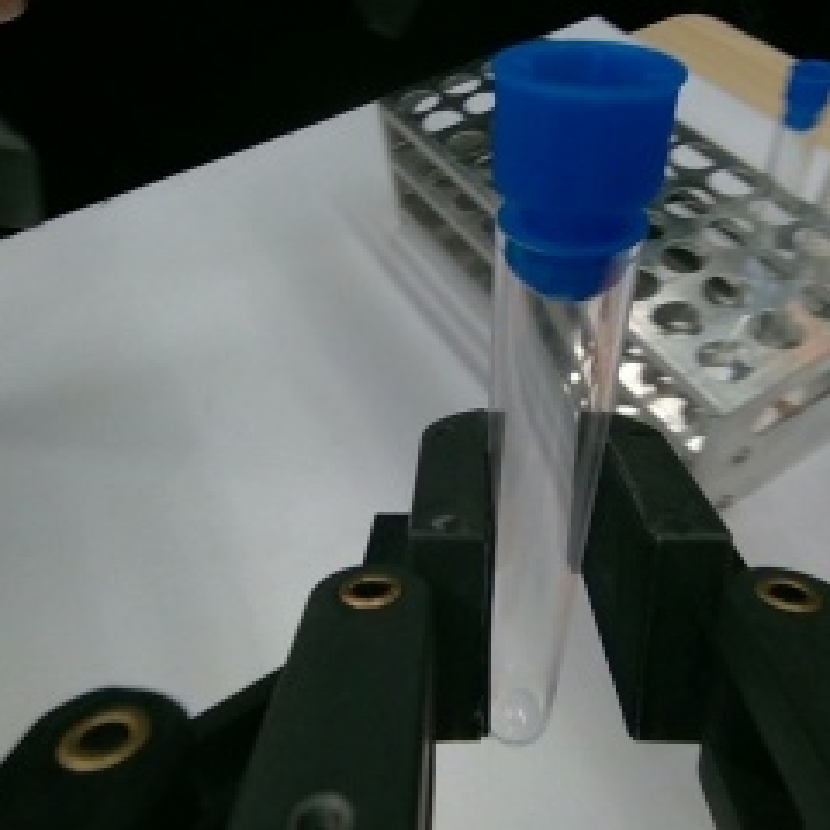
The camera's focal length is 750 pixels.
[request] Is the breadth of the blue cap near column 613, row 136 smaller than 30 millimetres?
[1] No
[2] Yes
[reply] 2
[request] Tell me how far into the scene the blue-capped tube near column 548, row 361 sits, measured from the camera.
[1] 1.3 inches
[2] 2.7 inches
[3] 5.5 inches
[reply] 2
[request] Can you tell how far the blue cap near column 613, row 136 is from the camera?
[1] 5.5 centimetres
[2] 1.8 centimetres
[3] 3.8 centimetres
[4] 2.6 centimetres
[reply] 1
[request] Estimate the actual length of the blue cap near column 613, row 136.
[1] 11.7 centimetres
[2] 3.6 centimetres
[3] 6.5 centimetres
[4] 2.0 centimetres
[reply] 4
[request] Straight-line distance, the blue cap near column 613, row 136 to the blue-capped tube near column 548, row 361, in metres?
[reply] 0.021 metres
